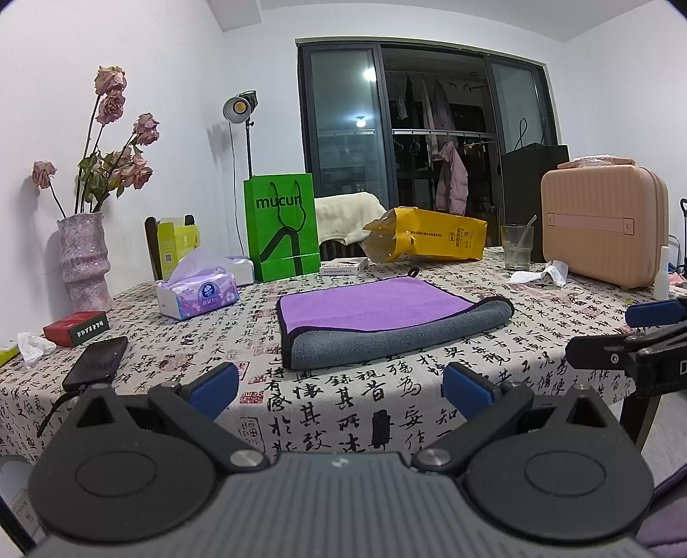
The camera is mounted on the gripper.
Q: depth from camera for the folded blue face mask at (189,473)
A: There isn't a folded blue face mask in this view.
